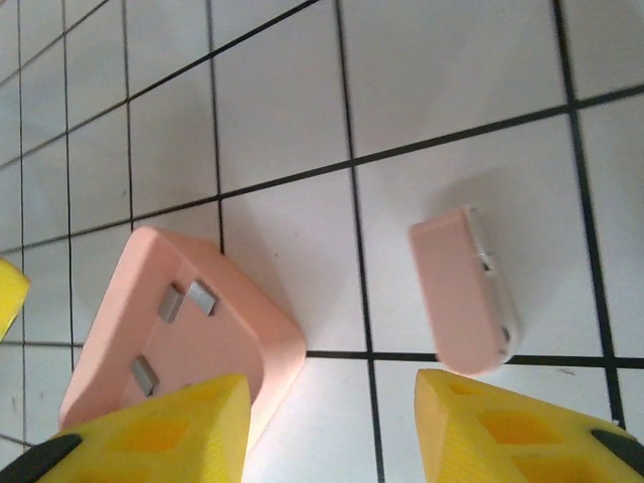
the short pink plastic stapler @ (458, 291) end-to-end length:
6.1 cm
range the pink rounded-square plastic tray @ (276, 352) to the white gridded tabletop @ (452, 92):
14.7 cm
